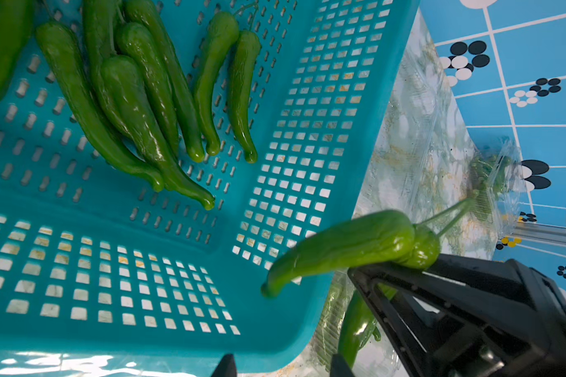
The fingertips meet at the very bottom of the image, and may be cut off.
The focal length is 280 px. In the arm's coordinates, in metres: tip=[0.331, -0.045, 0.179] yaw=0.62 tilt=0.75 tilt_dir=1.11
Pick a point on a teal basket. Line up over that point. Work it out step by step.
Teal basket: at (45, 273)
Spot straight below the gripper: (156, 269)
Offset right in the picture: about -0.060 m
Offset up in the picture: about 0.016 m
Picture right, in the arm's axes = (cos(yaw), sin(yaw)) = (cos(0.62), sin(0.62)) = (0.814, 0.581)
Picture up, in the arm's axes = (-sin(yaw), cos(yaw)) = (-0.581, 0.814)
Move = offset right * picture right + offset up * picture up = -0.060 * (0.814, 0.581) + 0.016 * (-0.581, 0.814) = (-0.058, -0.022) m
Goal = tip + move = (0.331, -0.045) + (-0.058, -0.022) = (0.273, -0.067) m
Length of the move = sqrt((-0.058)^2 + (-0.022)^2) = 0.062 m
Lined up before moving (within 0.02 m)? 0.062 >= 0.02, so no
